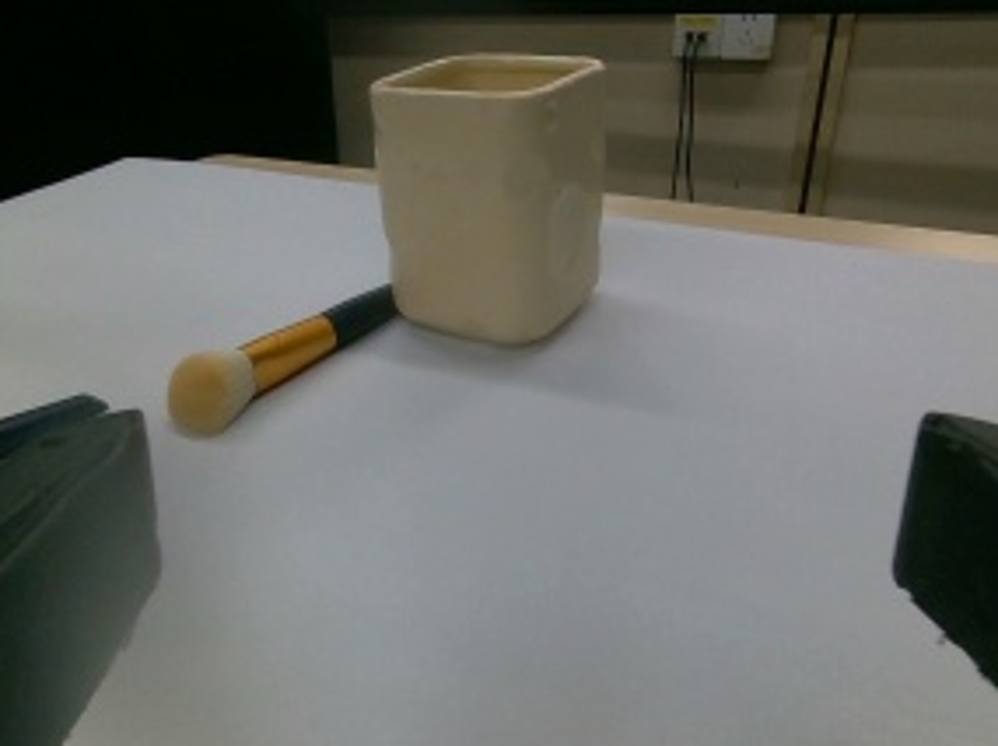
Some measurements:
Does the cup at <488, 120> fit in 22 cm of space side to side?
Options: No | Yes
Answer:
Yes
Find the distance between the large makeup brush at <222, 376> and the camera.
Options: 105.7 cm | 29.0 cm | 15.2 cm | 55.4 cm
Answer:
29.0 cm
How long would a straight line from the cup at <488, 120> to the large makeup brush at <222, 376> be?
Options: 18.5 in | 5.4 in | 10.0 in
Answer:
5.4 in
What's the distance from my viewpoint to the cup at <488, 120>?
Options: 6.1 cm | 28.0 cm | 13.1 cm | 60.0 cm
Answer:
28.0 cm
